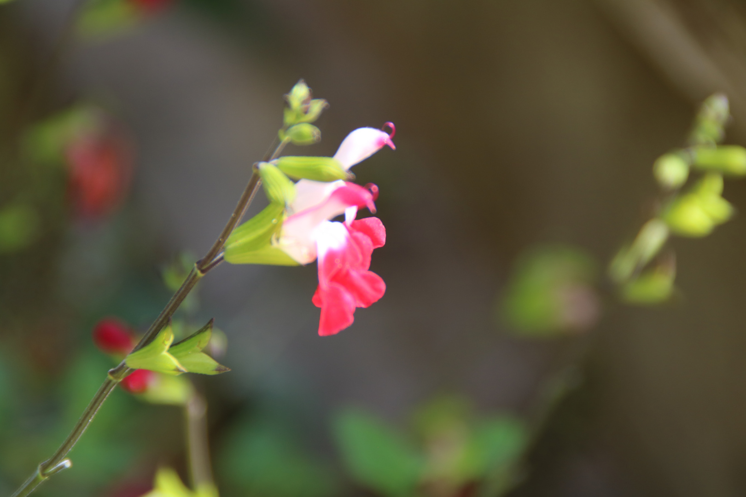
Going by depth from the camera, is the salvia blossom near (336, 236) the nearer one relative to the point at (173, 394)?
[1] Yes
[2] No
[1]
What is the depth value of the pair of leaves near (177, 354)?
[1] 83 mm
[2] 44 mm
[1]
What's the depth to the point at (307, 239)?
[1] 138 mm
[2] 88 mm
[2]
The green sepal near (262, 257) is how far from the camera?
[1] 380 mm
[2] 230 mm
[3] 85 mm
[4] 140 mm
[3]
How far is the point at (195, 345) from where the picture was taken?
[1] 42 mm
[2] 83 mm
[2]
Now find how far the salvia blossom near (336, 236) is from the green sepal near (262, 257).
9 mm
How far is the pair of leaves near (177, 354) from the point at (687, 213)?
[1] 92 mm
[2] 58 mm
[1]
Next, the distance between the point at (195, 345) and the point at (173, 394).
[1] 26 mm
[2] 51 mm
[3] 37 mm
[4] 18 mm
[3]
